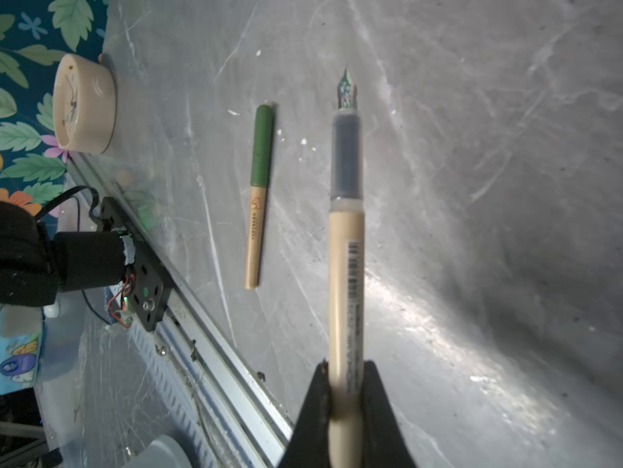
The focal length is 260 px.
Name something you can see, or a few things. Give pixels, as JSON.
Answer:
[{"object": "uncapped pen", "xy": [346, 263]}]

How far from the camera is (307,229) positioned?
194mm

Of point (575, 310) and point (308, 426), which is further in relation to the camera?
point (575, 310)

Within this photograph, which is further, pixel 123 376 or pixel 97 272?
pixel 123 376

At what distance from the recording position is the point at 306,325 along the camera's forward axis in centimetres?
19.7

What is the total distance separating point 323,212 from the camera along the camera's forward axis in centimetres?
18.4

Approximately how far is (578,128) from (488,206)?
46mm

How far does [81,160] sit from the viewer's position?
50.2 centimetres

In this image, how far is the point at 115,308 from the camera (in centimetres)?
36.8

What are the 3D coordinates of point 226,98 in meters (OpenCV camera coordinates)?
(-0.076, -0.118, 0.251)

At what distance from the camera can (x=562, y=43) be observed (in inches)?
3.96

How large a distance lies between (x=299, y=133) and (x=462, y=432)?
0.658 feet

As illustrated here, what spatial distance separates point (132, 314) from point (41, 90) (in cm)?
40.5

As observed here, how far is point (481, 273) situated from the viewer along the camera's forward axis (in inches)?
4.88

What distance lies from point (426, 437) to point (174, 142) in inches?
13.36

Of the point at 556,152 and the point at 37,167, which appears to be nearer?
the point at 556,152

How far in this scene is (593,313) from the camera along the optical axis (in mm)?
98

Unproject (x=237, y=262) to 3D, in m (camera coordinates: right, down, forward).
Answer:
(-0.064, 0.024, 0.246)
